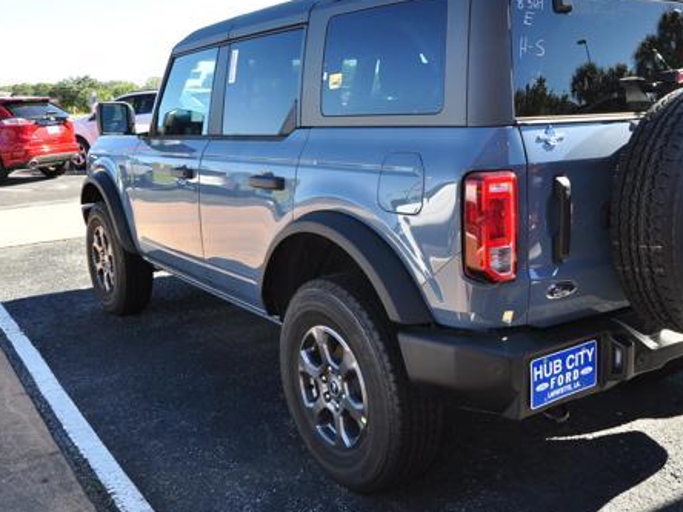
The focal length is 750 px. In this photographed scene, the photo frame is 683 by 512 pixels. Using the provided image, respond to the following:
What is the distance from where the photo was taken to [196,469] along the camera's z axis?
123 inches

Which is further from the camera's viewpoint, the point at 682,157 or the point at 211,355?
the point at 211,355

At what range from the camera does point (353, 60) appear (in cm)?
292

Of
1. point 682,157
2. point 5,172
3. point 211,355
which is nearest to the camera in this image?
point 682,157

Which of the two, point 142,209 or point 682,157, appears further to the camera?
point 142,209

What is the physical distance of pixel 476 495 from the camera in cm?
286

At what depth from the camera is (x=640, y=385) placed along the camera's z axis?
379cm

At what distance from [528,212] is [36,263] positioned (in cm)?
631

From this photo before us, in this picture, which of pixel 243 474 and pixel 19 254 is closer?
pixel 243 474

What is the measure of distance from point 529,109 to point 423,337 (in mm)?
822

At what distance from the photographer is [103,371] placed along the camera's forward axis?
433cm

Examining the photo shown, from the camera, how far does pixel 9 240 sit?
8.90 m

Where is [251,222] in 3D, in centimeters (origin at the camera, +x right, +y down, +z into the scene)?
(-41, -16, 344)

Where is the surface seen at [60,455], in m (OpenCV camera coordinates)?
(-1.22, 0.87, 3.30)

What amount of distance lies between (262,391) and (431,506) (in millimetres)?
1377

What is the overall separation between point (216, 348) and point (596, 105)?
2858 millimetres

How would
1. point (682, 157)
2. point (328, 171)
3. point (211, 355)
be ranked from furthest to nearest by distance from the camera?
point (211, 355) > point (328, 171) > point (682, 157)

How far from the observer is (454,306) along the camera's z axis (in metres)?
2.42

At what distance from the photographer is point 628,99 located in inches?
105

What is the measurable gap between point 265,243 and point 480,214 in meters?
1.32

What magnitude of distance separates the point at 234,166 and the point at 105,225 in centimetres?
201

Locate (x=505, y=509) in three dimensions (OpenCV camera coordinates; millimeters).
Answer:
(597, 924, 2747)

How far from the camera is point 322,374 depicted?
2974 millimetres
